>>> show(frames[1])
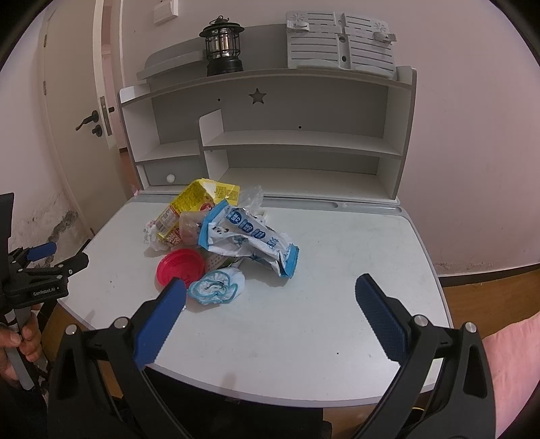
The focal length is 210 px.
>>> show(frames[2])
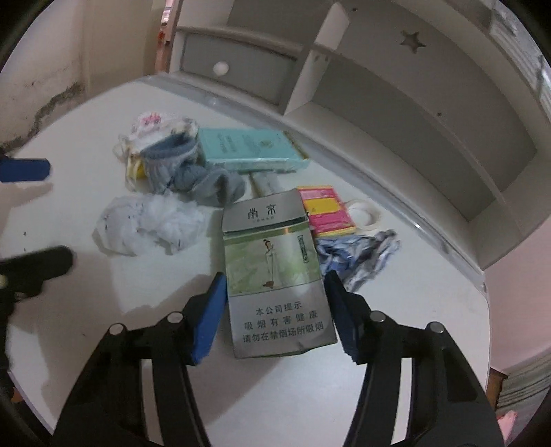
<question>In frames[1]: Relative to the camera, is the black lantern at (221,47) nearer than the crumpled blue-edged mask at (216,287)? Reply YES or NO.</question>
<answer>NO</answer>
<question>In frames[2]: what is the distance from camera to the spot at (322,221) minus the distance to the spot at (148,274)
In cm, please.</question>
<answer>4.7 centimeters</answer>
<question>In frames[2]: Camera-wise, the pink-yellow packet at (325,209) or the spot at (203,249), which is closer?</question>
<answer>The spot at (203,249)</answer>
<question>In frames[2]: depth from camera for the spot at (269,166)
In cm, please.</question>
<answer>18.5 centimeters</answer>
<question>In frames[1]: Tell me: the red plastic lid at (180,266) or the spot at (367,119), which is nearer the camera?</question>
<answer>The red plastic lid at (180,266)</answer>
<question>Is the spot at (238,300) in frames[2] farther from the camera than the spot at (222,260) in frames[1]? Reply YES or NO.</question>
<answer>NO</answer>
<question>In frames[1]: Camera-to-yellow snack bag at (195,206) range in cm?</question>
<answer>30.9 centimeters</answer>
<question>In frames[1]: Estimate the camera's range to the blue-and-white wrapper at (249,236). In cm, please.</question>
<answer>28.8 centimeters</answer>
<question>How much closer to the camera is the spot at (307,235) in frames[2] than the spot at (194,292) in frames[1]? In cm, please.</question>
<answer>13.3 centimeters</answer>
